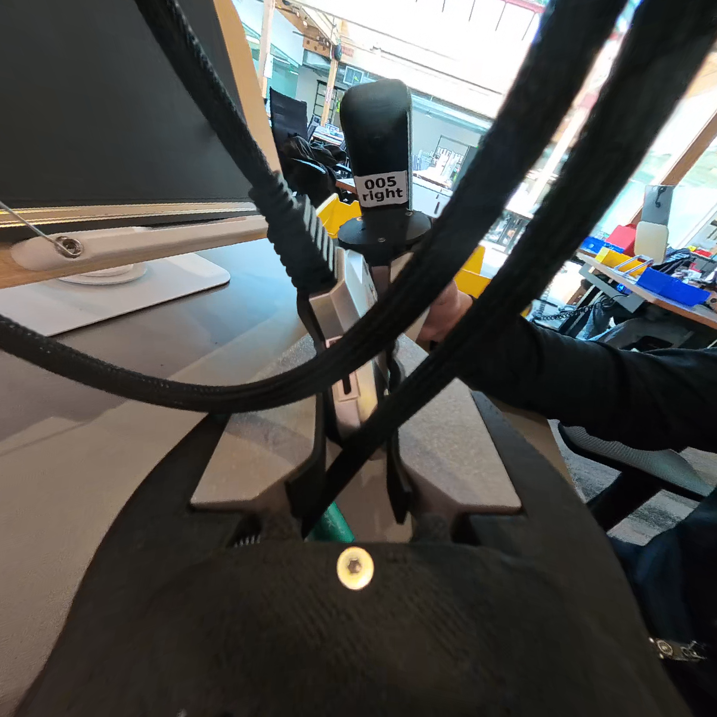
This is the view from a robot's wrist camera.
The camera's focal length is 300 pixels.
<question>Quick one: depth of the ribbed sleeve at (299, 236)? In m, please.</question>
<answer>Depth: 0.085 metres.</answer>
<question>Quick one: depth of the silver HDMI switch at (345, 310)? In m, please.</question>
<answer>It's 0.095 metres away.</answer>
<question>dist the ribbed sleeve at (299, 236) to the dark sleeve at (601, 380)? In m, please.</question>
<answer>About 0.387 metres.</answer>
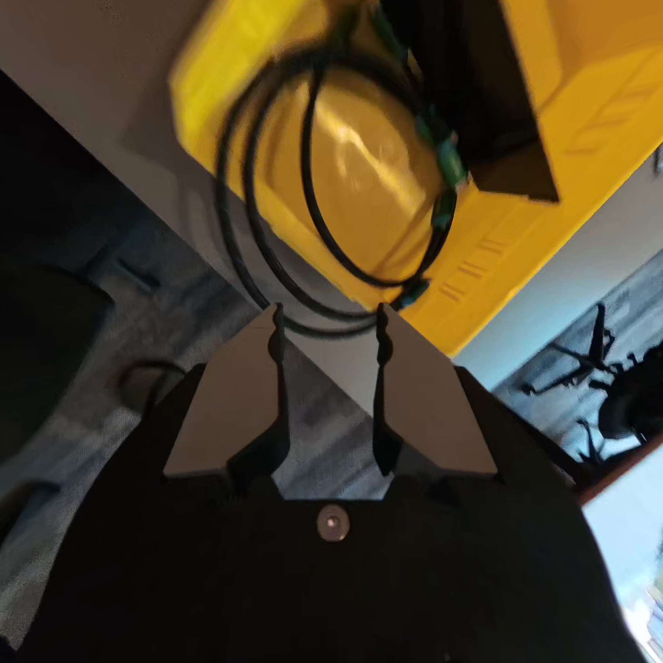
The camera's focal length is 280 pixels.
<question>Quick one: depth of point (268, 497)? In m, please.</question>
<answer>Depth: 0.056 metres.</answer>
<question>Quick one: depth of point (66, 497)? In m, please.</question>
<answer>It's 1.106 metres away.</answer>
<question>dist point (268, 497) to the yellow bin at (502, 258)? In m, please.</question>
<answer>About 0.237 metres.</answer>
